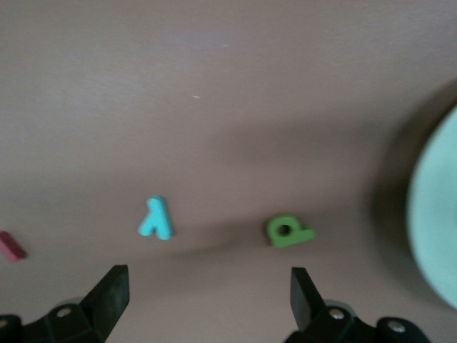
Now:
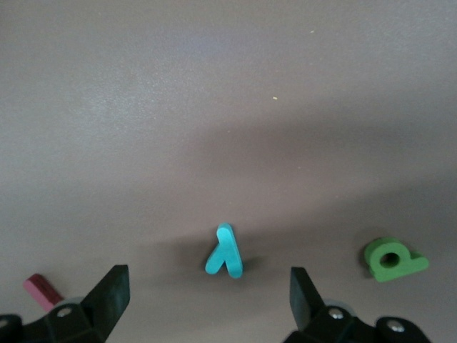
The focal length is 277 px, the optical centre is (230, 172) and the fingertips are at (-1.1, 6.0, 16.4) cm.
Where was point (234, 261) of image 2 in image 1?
[163, 226]
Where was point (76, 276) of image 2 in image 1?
[35, 233]
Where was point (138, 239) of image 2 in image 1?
[87, 204]
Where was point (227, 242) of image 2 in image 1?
[158, 211]
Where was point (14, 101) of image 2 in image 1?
out of view
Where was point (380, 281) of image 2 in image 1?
[276, 248]
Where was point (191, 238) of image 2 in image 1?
[128, 206]
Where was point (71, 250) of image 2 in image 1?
[31, 212]
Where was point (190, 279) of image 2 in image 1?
[127, 239]
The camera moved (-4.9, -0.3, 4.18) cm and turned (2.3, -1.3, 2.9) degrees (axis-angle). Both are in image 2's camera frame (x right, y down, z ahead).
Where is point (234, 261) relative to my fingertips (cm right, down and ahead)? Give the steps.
Match in image 1: (163, 226)
Lens distortion: small
With the camera's turn undone = (163, 226) rotated by (-2.3, 1.3, -2.9) degrees = (172, 241)
Shift in x = 172 − 234 = -62 px
Pixels from centre = 172 − 230 = -58 px
Depth = (focal length × move right − pixels from centre × move ahead) / shift = (277 × (-4.9) − (-58) × 4.18) / (-62) = (-1357.3 − (-242.44)) / (-62) = -1114.86 / (-62) = 18.0 cm
Right of the camera = (x − centre x) × depth / focal length = (234 − 230) × 18.0 / 277 = 0.3 cm
Down from the camera = (y − centre y) × depth / focal length = (261 − 172) × 18.0 / 277 = 5.8 cm
From the fingertips = (right, down, depth) − fingertips = (0.3, 5.8, 18.0) − (-1.1, 6.0, 16.4) = (1.4, -0.2, 1.6) cm
Is that point where the fingertips would close? no
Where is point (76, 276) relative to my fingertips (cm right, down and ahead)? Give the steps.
Match in image 1: (35, 233)
Lens distortion: small
With the camera's turn undone = (35, 233) rotated by (-2.3, 1.3, -2.9) degrees = (46, 253)
Shift in x = 46 − 76 = -30 px
Pixels from centre = 46 − 230 = -184 px
Depth = (focal length × move right − pixels from centre × move ahead) / shift = (277 × (-4.9) − (-184) × 4.18) / (-30) = (-1357.3 − (-769.12)) / (-30) = -588.18 / (-30) = 19.6 cm
Right of the camera = (x − centre x) × depth / focal length = (76 − 230) × 19.6 / 277 = -10.9 cm
Down from the camera = (y − centre y) × depth / focal length = (276 − 172) × 19.6 / 277 = 7.4 cm
From the fingertips = (right, down, depth) − fingertips = (-10.9, 7.4, 19.6) − (-1.1, 6.0, 16.4) = (-9.8, 1.4, 3.2) cm
Is that point where the fingertips would close? no
